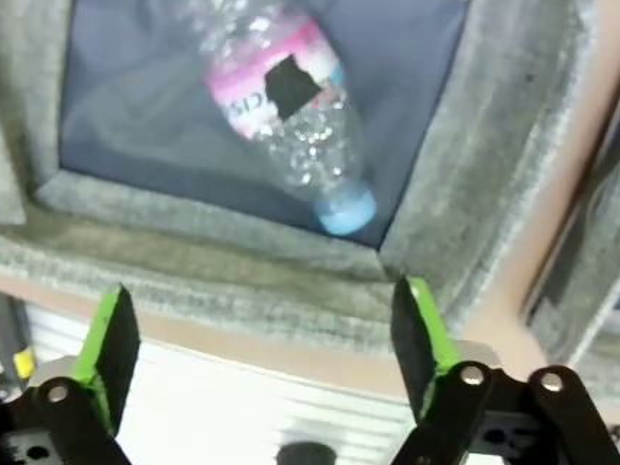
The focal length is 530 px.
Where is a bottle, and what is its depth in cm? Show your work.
Position in the image: (274, 90)
Opposite edges: (224, 113), (333, 49)
Size in pixels = √((333 − 224)² + (113 − 49)²) = 126 px
Real size ≈ 6.1 cm
Distance = focal length × real size ÷ size in pixels = 530 × 6.1 ÷ 126 = 25.7 cm
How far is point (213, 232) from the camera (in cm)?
32.7
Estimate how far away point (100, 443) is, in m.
0.08
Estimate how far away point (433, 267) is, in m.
0.30
